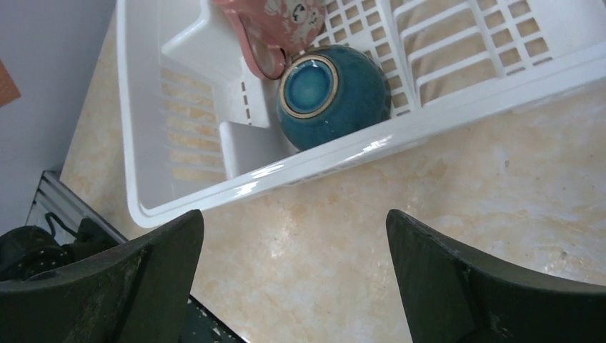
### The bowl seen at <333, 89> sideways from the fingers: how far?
Right: 31 mm

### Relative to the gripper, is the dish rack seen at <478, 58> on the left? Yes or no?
No

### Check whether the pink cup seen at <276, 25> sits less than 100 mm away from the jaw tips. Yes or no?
No

